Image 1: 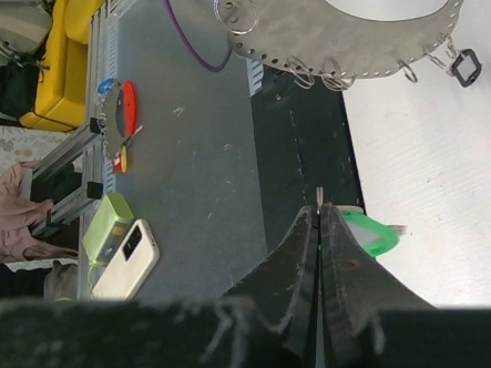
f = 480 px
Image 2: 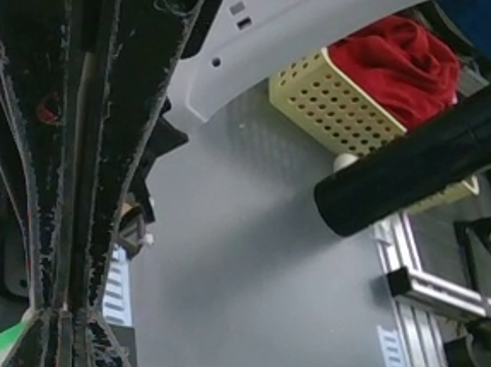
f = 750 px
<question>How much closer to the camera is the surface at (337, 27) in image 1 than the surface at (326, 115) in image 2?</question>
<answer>0.61 m</answer>
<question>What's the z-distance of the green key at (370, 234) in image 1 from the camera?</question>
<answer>0.17 m</answer>
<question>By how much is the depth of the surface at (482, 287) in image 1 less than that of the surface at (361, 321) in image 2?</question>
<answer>0.45 m</answer>
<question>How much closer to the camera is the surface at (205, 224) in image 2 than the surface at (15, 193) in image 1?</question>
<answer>0.34 m</answer>
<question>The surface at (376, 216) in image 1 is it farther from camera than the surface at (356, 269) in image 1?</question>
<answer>Yes</answer>
